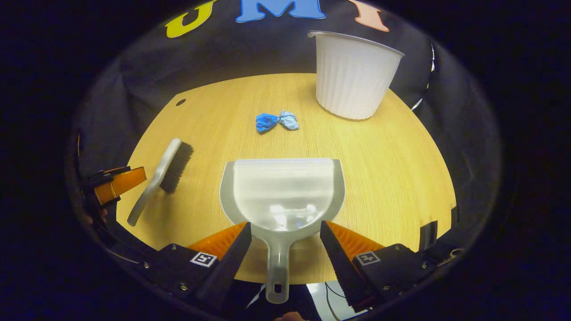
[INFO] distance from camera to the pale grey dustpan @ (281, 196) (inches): 8.8
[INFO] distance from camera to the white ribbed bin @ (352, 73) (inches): 7.7
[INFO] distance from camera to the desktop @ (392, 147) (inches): 10.6
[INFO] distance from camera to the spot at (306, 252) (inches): 6.9
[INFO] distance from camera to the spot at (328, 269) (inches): 6.1
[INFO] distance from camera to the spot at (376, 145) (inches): 10.8
